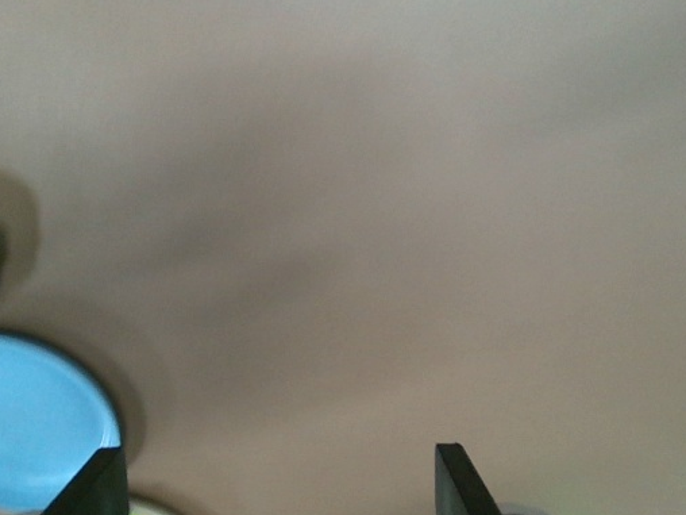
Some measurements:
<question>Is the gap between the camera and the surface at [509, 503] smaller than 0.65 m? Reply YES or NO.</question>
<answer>YES</answer>
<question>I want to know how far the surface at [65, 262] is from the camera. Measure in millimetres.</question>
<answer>410 mm</answer>
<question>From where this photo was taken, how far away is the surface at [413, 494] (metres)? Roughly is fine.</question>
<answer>0.51 m</answer>
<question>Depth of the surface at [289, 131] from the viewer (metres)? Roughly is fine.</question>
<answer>0.37 m</answer>
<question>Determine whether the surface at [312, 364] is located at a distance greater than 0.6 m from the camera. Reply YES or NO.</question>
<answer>NO</answer>
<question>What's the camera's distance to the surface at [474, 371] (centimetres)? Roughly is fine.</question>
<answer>45 cm</answer>
